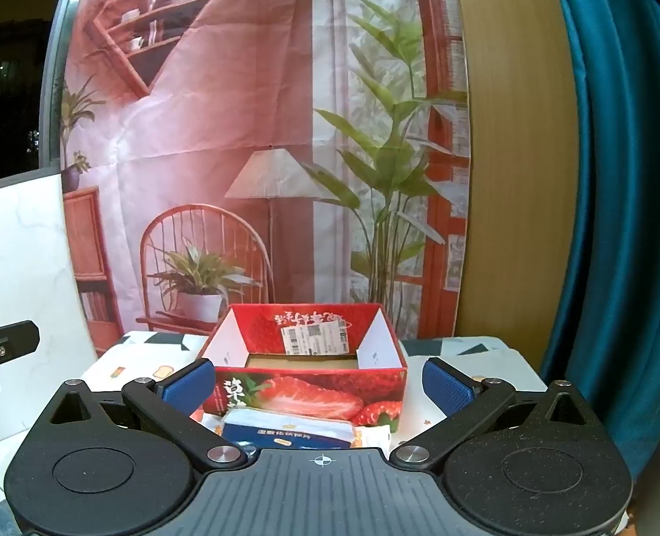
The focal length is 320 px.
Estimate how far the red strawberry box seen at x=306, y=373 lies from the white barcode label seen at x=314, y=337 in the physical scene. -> Roughly 9.0 inches in a straight line.
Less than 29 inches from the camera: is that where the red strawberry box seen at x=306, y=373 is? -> Yes.
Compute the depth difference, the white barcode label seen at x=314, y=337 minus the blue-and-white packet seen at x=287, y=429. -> About 11.6 inches further away.
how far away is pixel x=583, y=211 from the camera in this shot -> 20.8 inches or so.
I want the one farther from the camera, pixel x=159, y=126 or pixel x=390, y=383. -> Pixel x=159, y=126 is deeper.
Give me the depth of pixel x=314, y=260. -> It's 32.7 inches away.
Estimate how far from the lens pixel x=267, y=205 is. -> About 31.2 inches from the camera.
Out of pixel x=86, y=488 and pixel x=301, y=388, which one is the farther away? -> Farther: pixel x=301, y=388
